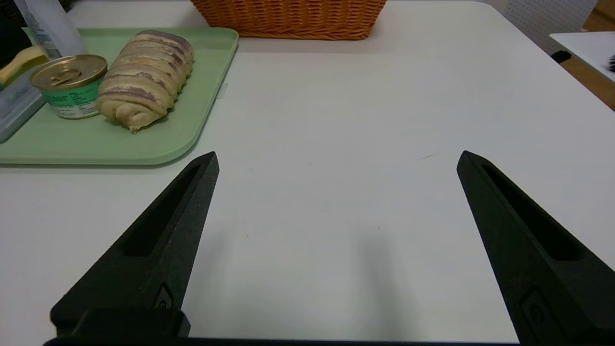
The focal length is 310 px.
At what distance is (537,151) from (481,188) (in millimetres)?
213

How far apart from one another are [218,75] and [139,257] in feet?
1.048

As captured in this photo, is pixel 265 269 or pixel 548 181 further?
pixel 548 181

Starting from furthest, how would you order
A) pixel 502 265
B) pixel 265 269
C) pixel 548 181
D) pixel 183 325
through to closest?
pixel 548 181 > pixel 265 269 > pixel 502 265 > pixel 183 325

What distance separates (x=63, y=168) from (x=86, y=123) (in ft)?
0.190

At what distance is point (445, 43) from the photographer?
43.1cm

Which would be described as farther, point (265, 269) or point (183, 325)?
point (265, 269)

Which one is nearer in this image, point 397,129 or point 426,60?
point 397,129

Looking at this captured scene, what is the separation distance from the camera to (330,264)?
192mm

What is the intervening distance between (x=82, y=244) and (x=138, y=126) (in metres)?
0.120

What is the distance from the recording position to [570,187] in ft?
0.777

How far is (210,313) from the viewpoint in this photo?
17.1 centimetres

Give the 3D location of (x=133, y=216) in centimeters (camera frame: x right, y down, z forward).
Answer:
(-12.4, 2.8, 21.9)

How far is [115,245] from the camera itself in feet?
0.259

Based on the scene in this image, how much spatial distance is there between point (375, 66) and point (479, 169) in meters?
0.301

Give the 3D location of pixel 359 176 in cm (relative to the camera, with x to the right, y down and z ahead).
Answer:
(3.9, 0.0, 24.6)

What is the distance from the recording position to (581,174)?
0.246m

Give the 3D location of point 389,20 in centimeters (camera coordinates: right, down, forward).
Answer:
(12.6, -24.7, 49.2)

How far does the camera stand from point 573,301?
0.066 metres

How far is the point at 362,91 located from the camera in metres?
0.339

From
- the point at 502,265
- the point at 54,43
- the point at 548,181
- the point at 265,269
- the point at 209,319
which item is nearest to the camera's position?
the point at 502,265

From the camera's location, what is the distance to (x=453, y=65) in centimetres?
38.6

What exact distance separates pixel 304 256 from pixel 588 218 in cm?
19.9
